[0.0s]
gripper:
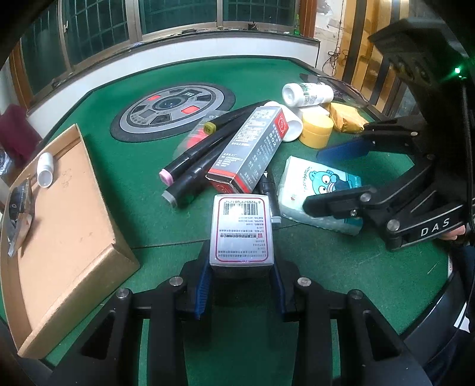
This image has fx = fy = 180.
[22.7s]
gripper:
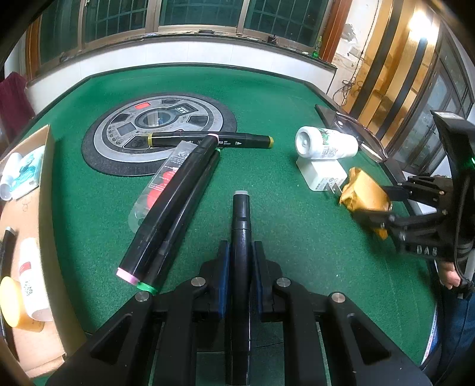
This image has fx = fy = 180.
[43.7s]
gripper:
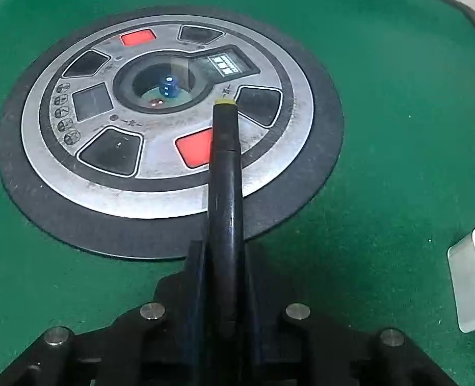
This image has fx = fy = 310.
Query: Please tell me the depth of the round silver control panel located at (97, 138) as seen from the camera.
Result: Approximately 16.1cm
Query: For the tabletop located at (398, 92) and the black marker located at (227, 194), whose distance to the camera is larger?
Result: The tabletop
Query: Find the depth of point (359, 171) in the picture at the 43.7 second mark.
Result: Approximately 16.7cm
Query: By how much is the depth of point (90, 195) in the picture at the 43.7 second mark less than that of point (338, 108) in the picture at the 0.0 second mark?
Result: 6.9cm
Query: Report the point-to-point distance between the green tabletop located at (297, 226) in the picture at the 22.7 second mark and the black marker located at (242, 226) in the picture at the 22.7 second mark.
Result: Approximately 5.8cm
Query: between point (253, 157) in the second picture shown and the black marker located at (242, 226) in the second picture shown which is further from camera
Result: Point (253, 157) in the second picture shown
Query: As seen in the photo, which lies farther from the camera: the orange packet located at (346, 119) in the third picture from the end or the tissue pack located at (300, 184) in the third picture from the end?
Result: The orange packet
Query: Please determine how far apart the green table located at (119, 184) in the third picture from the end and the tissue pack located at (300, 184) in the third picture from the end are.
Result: Approximately 19.2cm
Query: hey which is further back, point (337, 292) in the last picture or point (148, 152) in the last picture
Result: Point (148, 152) in the last picture
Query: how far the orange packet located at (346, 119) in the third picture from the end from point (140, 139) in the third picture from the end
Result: Approximately 29.3cm
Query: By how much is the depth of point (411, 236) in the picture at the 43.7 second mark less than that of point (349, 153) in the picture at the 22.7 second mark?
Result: 2.7cm
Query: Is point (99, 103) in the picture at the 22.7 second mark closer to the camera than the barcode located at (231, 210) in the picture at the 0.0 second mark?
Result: Nope
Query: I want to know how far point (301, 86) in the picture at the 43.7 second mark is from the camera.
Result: Approximately 20.0cm
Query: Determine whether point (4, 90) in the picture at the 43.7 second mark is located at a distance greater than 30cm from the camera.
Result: Nope
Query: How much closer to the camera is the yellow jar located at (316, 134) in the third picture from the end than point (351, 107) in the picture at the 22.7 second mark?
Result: 95.3cm
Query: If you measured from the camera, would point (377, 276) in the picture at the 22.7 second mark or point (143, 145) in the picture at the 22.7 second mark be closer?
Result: Point (377, 276) in the picture at the 22.7 second mark
